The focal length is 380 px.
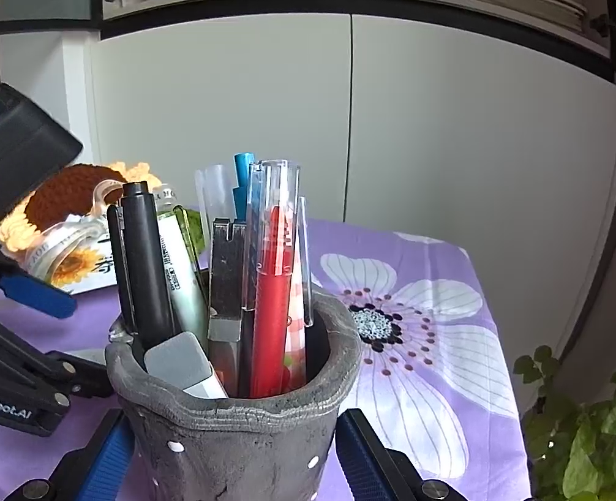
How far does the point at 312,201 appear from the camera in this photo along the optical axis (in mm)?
686

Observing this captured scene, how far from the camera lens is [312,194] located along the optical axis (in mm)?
680

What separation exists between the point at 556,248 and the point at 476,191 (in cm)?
20.1

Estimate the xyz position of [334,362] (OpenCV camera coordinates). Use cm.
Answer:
(0.7, 2.8, 9.2)

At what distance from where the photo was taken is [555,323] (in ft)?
2.194

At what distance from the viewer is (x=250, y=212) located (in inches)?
4.11

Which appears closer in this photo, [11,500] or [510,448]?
[11,500]

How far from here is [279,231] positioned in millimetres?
101

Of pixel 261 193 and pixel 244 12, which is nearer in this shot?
pixel 261 193

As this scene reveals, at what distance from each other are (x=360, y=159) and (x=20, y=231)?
0.523 meters

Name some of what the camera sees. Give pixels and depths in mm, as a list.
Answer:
- grey pen holder [240,473]: 79 mm

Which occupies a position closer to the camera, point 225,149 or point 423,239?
point 423,239

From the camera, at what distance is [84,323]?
0.247 meters

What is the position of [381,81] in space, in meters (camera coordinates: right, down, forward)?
(0.130, -0.281, 0.579)

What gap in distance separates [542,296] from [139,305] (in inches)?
30.31

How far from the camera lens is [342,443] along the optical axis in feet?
0.332

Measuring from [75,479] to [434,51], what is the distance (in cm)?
67.0

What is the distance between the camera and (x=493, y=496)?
0.475 ft
